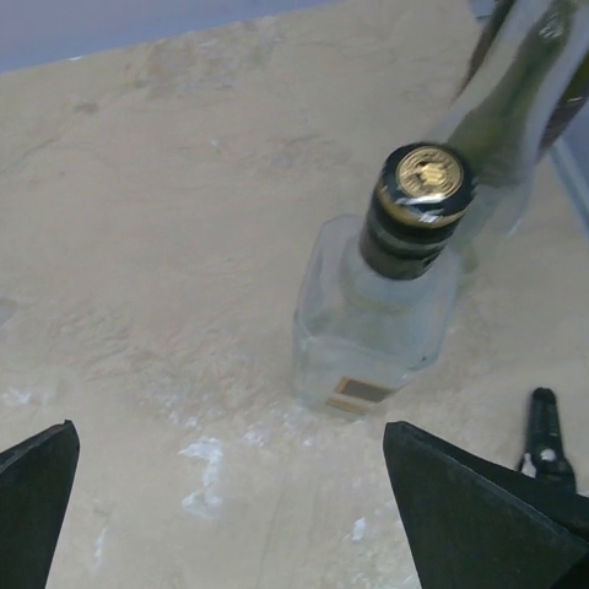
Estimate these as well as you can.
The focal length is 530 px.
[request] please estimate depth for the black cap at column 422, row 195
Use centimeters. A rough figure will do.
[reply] 16 cm
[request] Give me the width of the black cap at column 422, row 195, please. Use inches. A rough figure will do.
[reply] 1 in
